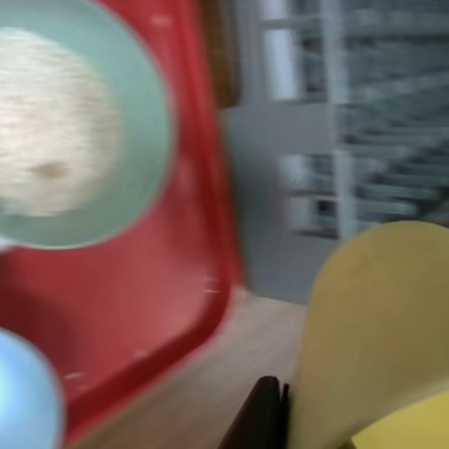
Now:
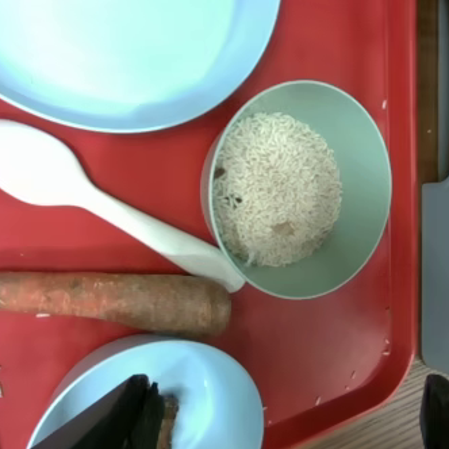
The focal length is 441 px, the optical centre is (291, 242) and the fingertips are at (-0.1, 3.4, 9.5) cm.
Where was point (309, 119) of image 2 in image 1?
[53, 35]
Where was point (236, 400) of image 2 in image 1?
[22, 379]
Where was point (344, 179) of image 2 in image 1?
[118, 107]
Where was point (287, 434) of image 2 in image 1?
[106, 397]
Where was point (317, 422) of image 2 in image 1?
[141, 376]
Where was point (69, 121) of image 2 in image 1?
out of view
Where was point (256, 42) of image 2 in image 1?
out of view
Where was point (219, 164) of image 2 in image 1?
out of view
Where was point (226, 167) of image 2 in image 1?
out of view
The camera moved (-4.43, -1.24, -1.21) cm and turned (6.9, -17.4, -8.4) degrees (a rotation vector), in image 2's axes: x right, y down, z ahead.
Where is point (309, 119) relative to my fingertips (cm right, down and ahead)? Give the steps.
In image 1: (53, 35)
Lens distortion: small
With the camera's turn undone = (53, 35) rotated by (-6.9, 17.4, 8.4) degrees = (236, 94)
Shift in x = 236 - 309 = -73 px
Pixels from centre = 236 - 291 = -55 px
Depth = (focal length × move right - pixels from centre × move ahead) / shift = (441 × (-4.43) - (-55) × (-1.21)) / (-73) = (-1953.63 - 66.55) / (-73) = -2020.18 / (-73) = 27.7 cm
Right of the camera = (x - centre x) × depth / focal length = (309 - 291) × 27.7 / 441 = 1.1 cm
Down from the camera = (y - centre y) × depth / focal length = (119 - 242) × 27.7 / 441 = -7.7 cm
Offset = (right, down, depth) - fingertips = (1.1, -7.7, 27.7) - (-0.1, 3.4, 9.5) = (1.2, -11.1, 18.2) cm
Between the fingers? no
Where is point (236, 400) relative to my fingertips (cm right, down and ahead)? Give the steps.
In image 1: (22, 379)
Lens distortion: small
With the camera's turn undone = (22, 379) rotated by (-6.9, 17.4, 8.4) degrees = (156, 389)
Shift in x = 156 - 236 = -80 px
Pixels from centre = 156 - 291 = -135 px
Depth = (focal length × move right - pixels from centre × move ahead) / shift = (441 × (-4.43) - (-135) × (-1.21)) / (-80) = (-1953.63 - 163.35) / (-80) = -2116.98 / (-80) = 26.5 cm
Right of the camera = (x - centre x) × depth / focal length = (236 - 291) × 26.5 / 441 = -3.3 cm
Down from the camera = (y - centre y) × depth / focal length = (400 - 242) × 26.5 / 441 = 9.5 cm
Offset = (right, down, depth) - fingertips = (-3.3, 9.5, 26.5) - (-0.1, 3.4, 9.5) = (-3.2, 6.1, 17.0) cm
Between the fingers? no
